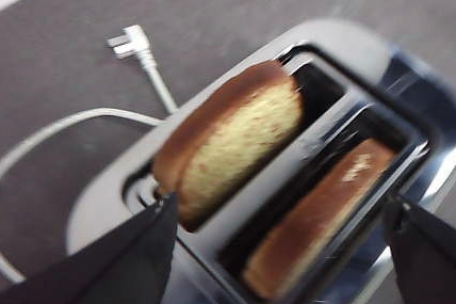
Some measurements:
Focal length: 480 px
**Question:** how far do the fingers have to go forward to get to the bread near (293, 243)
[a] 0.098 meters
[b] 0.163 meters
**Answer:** a

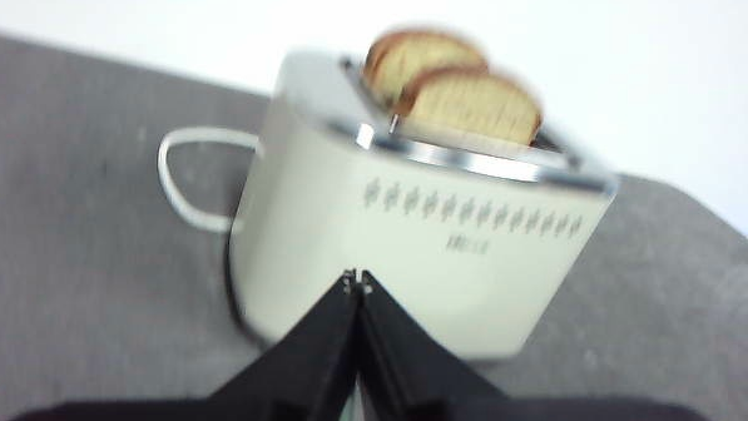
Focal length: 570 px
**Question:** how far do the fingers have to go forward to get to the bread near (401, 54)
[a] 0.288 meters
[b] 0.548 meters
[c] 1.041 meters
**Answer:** a

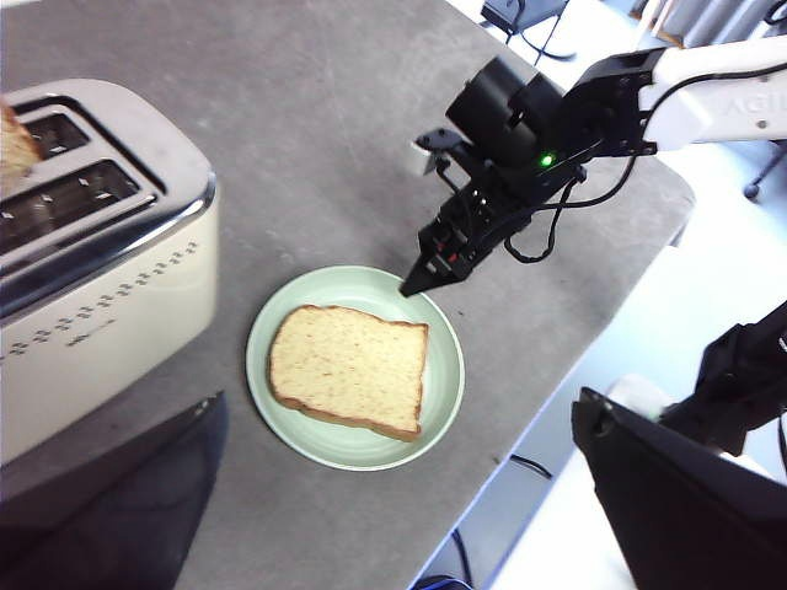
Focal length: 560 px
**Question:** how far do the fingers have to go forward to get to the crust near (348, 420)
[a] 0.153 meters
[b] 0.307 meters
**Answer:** b

